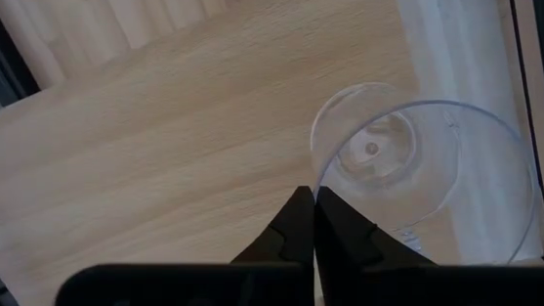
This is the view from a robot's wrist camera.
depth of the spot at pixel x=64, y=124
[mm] roughly 215 millimeters
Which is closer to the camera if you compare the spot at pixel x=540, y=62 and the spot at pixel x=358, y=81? the spot at pixel x=540, y=62
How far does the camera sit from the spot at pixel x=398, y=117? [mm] roughly 171 millimeters
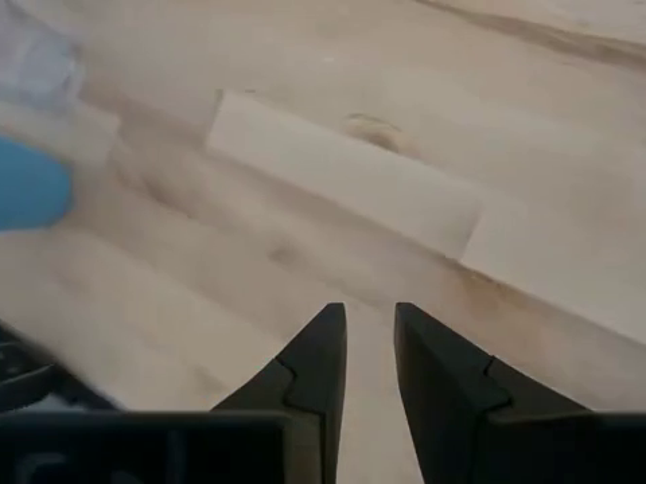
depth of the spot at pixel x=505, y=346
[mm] roughly 238 millimeters
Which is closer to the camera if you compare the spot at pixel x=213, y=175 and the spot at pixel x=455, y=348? the spot at pixel x=455, y=348
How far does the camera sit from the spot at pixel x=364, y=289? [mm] roughly 267 millimeters
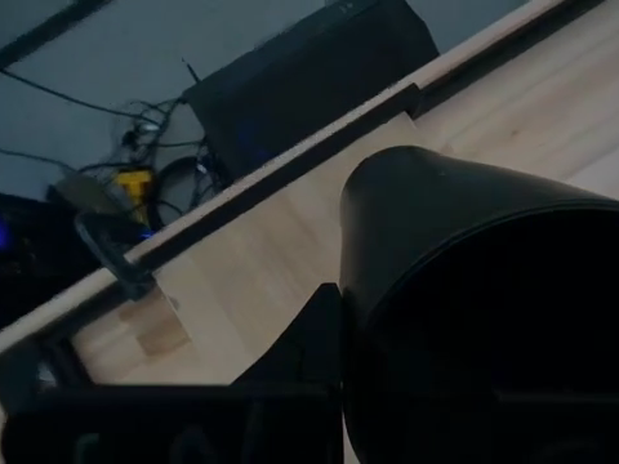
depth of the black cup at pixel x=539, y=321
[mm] roughly 134 millimeters
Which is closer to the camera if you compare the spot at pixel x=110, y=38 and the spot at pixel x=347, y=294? the spot at pixel x=347, y=294
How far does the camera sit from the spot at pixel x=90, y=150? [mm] roughly 1266 millimeters
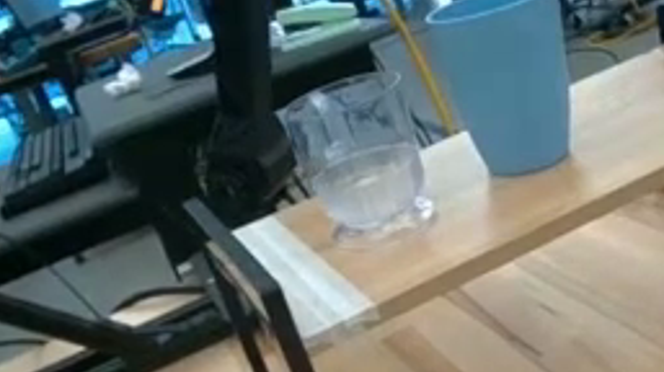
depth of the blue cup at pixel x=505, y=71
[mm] roughly 493 millimeters
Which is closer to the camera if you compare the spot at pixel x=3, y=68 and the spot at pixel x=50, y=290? the spot at pixel x=50, y=290
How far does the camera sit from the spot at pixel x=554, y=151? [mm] roughly 517 millimeters
